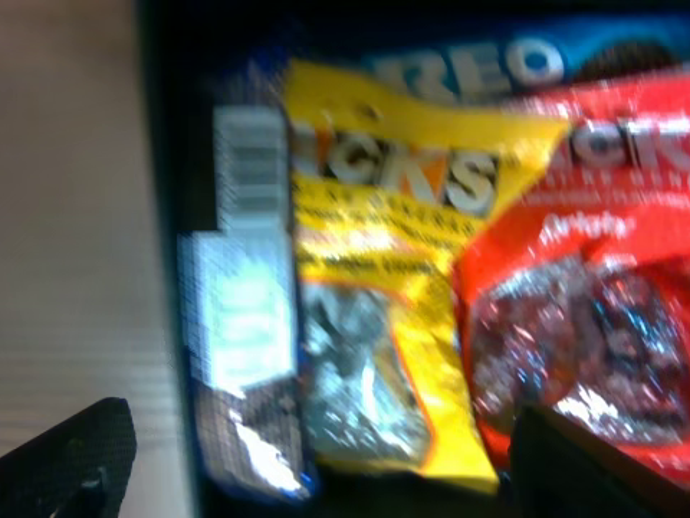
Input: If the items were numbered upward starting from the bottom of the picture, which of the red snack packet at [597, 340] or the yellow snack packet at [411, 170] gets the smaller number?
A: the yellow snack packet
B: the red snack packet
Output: B: the red snack packet
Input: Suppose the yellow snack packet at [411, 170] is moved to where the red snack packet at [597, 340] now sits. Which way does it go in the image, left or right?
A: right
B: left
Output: A: right
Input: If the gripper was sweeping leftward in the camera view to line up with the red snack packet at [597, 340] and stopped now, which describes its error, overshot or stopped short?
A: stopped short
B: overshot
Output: B: overshot
